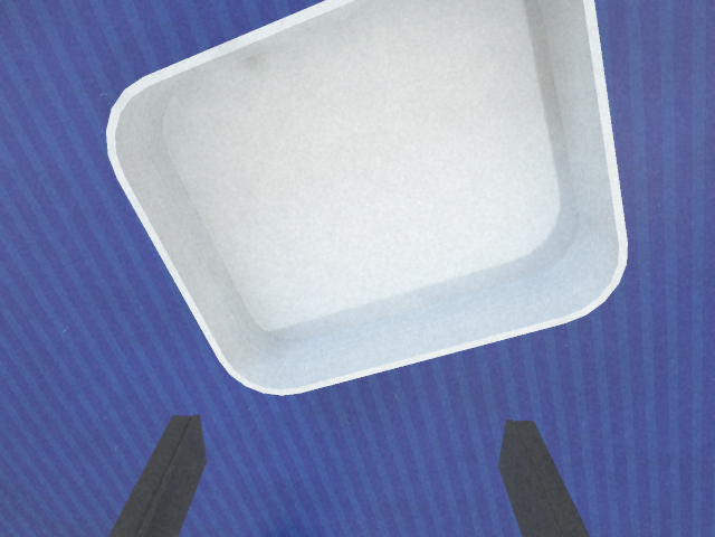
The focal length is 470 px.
how much further forward from fingertips to the bin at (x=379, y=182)
No need to be exact.
Answer:
About 23 cm.
How far must I translate sideways so my jaws align with point (x=651, y=10)? No need to be exact.
Answer:
17 cm to the right.
What's the tool-frame vertical offset between the gripper's line and point (x=431, y=527)? No need to be exact.
Answer:
33 cm down.
Point (x=431, y=527) — how far ahead of the fingertips along the approach axis? No need to be exact.
Answer:
About 23 cm.
How much farther forward along the tool axis is point (x=644, y=16) than the fingertips? No need to be exact.
Answer:
About 23 cm.
Based on this wrist cam shot, is the bin left of where the TCP is now? Answer yes or no.
Answer:
No.
If the end effector should aim straight at point (x=644, y=16), what in-plane move is needed? No need to be exact.
Answer:
16 cm to the right; 9 cm up.
In the left-right direction, how far is point (x=431, y=527) from the fingers? No need to be exact.
Answer:
7 cm to the right.
